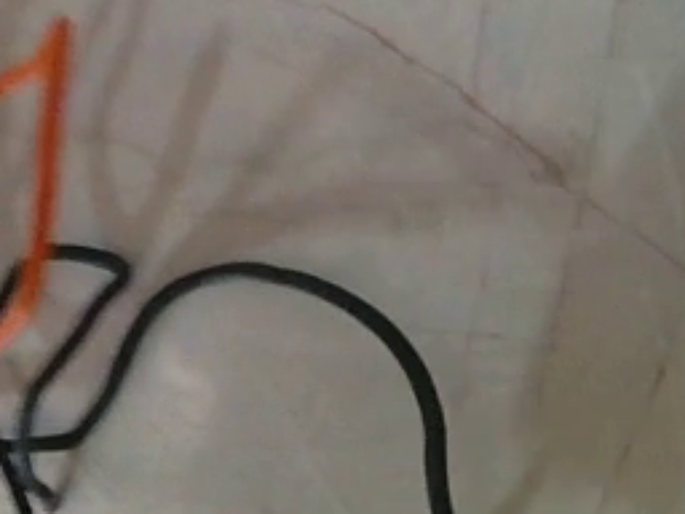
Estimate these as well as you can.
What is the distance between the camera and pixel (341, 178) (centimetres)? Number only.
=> 10.1
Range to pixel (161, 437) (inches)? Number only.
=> 4.4
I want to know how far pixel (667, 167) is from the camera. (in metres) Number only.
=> 0.092
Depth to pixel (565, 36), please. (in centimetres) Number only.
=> 9.2
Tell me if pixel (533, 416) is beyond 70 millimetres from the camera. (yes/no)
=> yes
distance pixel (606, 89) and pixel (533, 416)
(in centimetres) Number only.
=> 2.9
